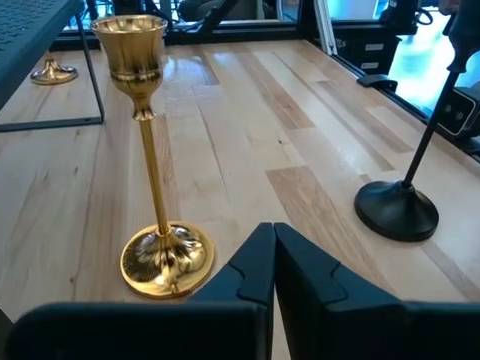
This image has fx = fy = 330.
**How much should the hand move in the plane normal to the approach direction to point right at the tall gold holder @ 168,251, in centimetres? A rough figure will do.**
7 left, then 7 down

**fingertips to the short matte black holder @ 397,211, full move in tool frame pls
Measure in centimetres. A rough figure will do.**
12 right, then 6 down, then 16 forward

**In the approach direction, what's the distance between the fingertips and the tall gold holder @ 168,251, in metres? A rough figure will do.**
0.11

